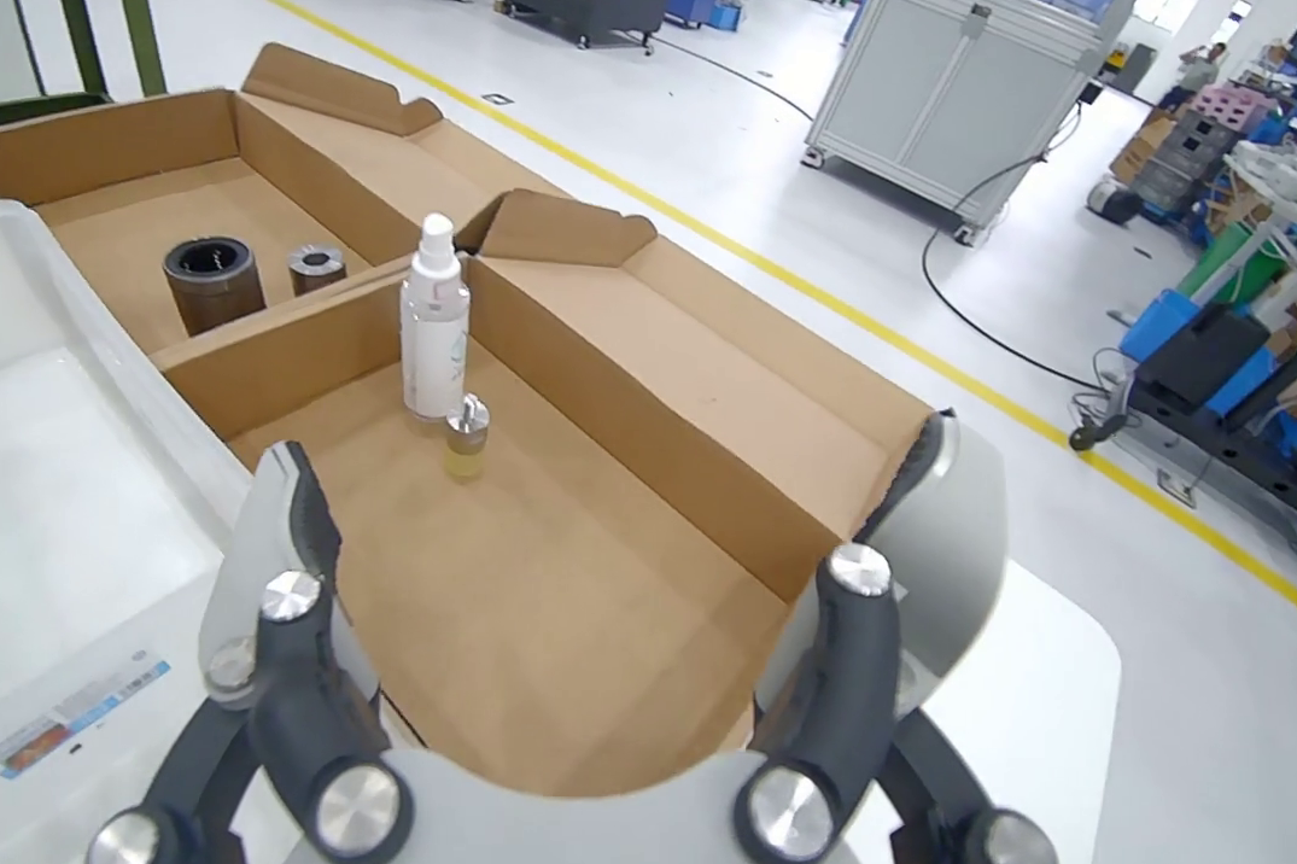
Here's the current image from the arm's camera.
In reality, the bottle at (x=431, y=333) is 4 centimeters wide.
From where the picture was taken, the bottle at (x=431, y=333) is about 34 centimeters away.
